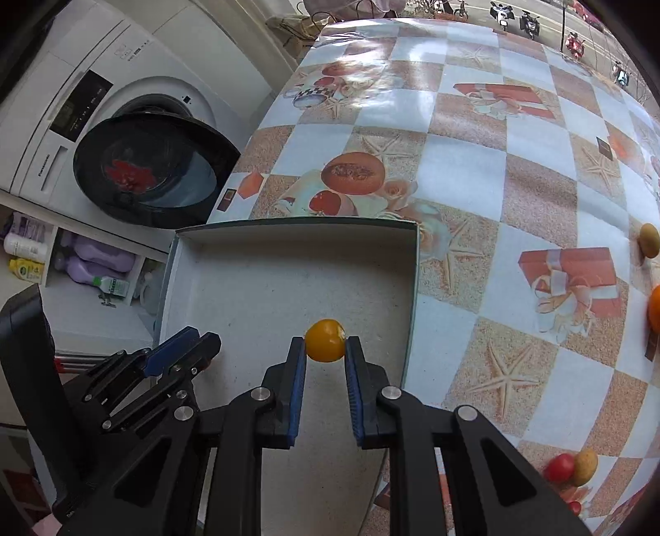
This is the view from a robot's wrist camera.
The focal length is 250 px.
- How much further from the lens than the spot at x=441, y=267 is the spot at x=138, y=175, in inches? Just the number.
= 10.8
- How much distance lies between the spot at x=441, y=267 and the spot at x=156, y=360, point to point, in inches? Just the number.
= 8.2
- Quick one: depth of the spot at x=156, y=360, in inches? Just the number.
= 5.9
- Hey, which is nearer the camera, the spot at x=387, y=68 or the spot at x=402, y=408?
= spot at x=402, y=408
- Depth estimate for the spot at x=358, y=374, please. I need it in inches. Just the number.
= 3.6
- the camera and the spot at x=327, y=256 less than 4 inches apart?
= no
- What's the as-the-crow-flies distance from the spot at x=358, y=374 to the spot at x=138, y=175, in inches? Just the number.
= 24.0
